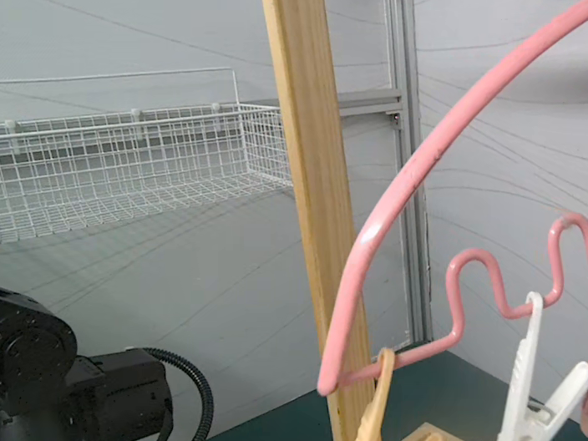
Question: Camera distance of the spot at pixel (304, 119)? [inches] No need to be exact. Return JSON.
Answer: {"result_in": 18}

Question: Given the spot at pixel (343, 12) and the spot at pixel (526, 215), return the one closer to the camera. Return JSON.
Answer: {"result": "spot at pixel (526, 215)"}

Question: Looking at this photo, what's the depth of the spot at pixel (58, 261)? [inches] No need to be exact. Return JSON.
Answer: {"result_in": 30}

